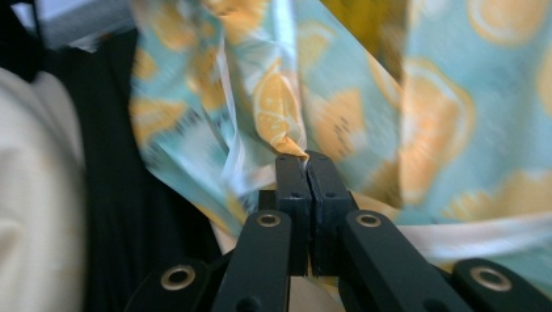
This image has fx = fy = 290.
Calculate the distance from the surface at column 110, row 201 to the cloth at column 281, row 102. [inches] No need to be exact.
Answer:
7 inches
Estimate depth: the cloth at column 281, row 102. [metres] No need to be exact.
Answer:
0.12 metres
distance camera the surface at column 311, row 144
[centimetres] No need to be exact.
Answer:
13 centimetres
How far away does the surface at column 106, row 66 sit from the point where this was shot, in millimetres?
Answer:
298 millimetres
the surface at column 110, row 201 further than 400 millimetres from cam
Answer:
no
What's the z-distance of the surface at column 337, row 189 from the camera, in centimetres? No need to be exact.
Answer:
8 centimetres
